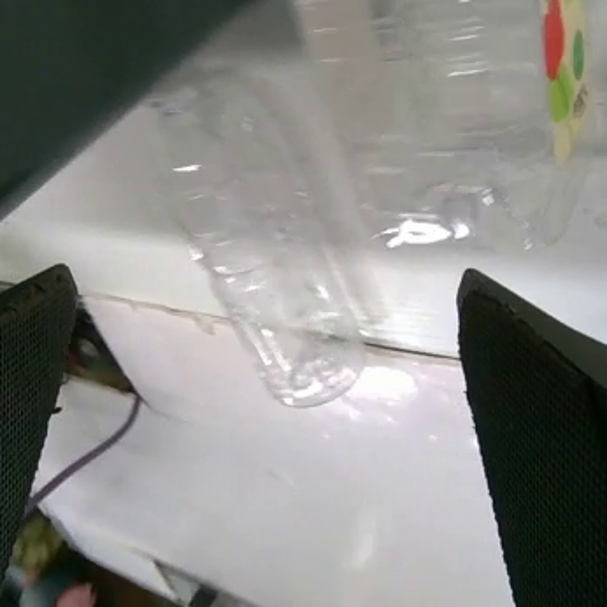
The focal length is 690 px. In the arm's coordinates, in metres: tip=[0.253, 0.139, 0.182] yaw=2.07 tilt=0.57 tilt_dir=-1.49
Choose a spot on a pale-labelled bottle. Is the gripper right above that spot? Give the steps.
Pale-labelled bottle: pixel (434, 6)
Going straight down, the gripper lands at: (448, 79)
Offset right in the picture ≈ -0.008 m
Offset up in the picture ≈ 0.024 m
Picture right, in the arm's axes = (cos(yaw), sin(yaw)) = (cos(2.07), sin(2.07)) = (-0.479, 0.878)
Picture up, in the arm's axes = (-sin(yaw), cos(yaw)) = (-0.878, -0.479)
Move = offset right × picture right + offset up × picture up = -0.008 × (-0.479, 0.878) + 0.024 × (-0.878, -0.479) = (-0.017, -0.019) m
Target = tip + move = (0.253, 0.139) + (-0.017, -0.019) = (0.236, 0.120) m
Length of the move = √((-0.017)² + (-0.019)²) = 0.025 m
Lined up (within 0.02 m)? 0.025 ≥ 0.02, so no
